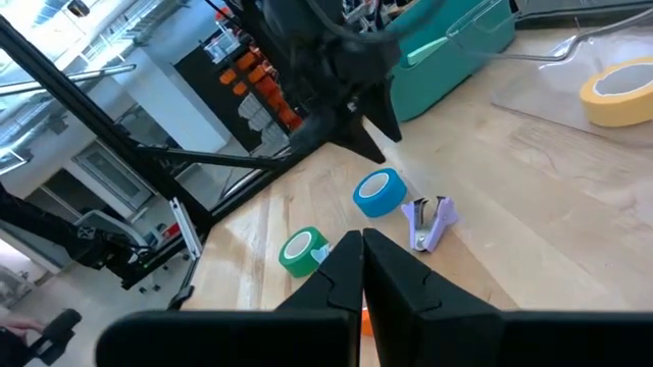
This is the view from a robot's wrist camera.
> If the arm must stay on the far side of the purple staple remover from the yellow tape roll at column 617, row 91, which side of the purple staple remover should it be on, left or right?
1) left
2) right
1
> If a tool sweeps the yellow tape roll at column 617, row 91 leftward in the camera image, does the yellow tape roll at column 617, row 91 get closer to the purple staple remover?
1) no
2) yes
2
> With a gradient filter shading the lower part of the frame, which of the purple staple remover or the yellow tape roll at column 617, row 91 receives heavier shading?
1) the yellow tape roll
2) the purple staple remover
2
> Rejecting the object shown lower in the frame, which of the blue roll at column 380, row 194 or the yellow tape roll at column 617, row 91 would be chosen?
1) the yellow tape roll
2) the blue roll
1
